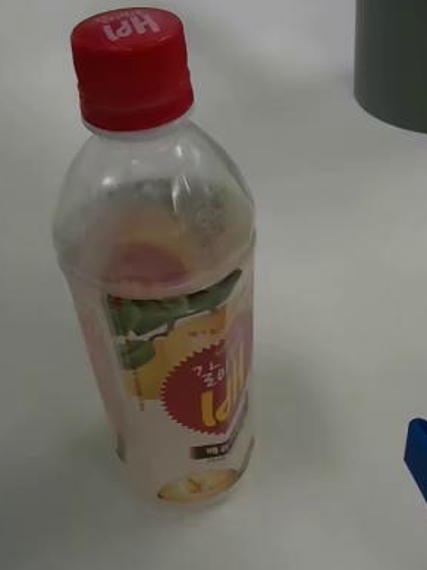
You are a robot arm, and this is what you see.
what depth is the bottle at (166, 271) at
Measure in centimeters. 16.9
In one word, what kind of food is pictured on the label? Fruit
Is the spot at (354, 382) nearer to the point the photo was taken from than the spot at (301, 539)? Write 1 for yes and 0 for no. 0
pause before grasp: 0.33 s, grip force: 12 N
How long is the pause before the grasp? The pause before the grasp is 0.33 s.
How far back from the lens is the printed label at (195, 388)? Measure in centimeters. 21.0
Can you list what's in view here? A plastic bottle, a dark grey object, a blue object
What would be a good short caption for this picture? Clear plastic bottle on a pale surface
